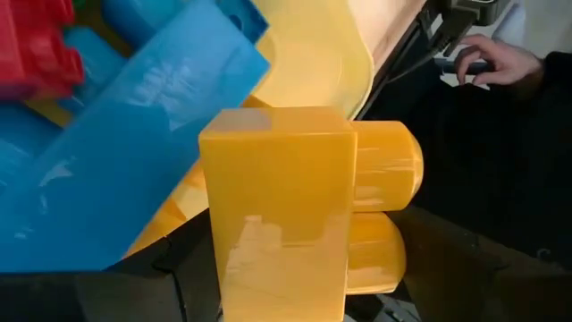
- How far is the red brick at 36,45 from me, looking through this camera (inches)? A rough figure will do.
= 3
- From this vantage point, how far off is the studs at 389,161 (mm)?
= 82
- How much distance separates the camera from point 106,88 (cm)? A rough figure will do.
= 9
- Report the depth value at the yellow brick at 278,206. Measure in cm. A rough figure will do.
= 8
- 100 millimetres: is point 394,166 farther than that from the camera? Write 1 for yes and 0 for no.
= 0
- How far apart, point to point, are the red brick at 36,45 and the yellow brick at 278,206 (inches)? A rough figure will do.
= 3
